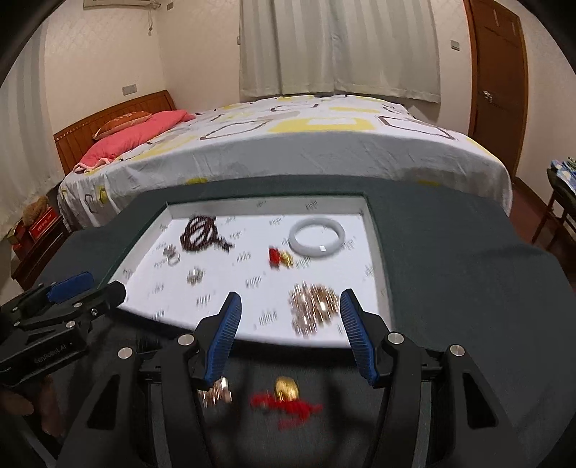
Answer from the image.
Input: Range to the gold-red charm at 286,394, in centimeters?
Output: 13.6 cm.
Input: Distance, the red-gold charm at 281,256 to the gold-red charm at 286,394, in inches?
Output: It's about 5.9 in.
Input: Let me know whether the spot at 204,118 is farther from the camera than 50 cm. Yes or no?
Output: Yes.
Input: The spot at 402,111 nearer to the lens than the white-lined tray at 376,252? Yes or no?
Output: No.
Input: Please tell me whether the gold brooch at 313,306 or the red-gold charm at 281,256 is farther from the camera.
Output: The red-gold charm.
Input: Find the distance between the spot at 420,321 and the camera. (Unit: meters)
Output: Approximately 0.171 m.
